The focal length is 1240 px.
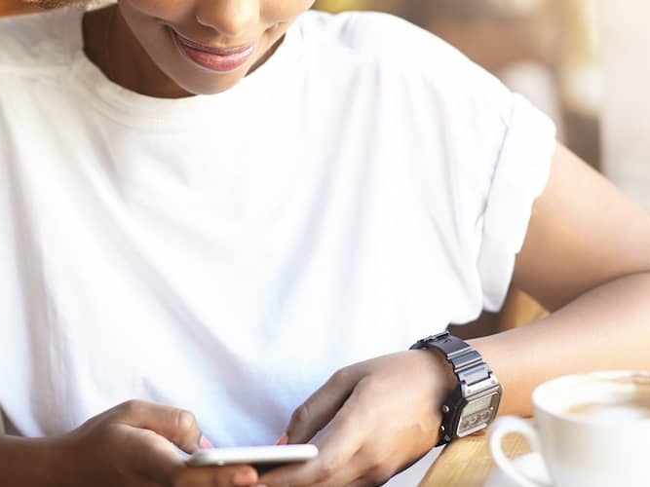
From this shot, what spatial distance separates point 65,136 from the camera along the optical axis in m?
1.25

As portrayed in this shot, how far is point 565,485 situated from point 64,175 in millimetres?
667

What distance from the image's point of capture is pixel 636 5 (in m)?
2.10

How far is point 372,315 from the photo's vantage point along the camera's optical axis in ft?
4.06

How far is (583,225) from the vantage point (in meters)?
1.23

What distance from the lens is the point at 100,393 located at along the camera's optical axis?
4.00 feet

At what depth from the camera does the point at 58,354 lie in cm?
122

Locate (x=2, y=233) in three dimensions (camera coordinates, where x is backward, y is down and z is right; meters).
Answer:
(-1.25, -0.01, -0.33)

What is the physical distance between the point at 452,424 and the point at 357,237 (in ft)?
0.97

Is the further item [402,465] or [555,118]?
[555,118]

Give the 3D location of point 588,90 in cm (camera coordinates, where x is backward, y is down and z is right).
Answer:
(-229, -28, 47)

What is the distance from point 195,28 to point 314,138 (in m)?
0.27

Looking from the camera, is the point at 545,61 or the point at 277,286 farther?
the point at 545,61

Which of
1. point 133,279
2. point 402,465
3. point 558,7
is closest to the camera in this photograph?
point 402,465

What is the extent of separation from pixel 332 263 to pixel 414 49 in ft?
0.78

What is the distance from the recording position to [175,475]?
896 mm

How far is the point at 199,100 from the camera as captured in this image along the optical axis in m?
1.22

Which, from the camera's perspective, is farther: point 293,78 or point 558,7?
point 558,7

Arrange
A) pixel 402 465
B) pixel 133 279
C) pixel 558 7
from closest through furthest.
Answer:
pixel 402 465
pixel 133 279
pixel 558 7

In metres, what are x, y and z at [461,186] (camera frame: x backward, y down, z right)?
(-1.24, -0.06, 0.13)

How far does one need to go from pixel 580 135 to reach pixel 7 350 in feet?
4.45

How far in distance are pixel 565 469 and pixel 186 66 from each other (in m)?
0.49

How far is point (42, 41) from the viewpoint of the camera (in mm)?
1291
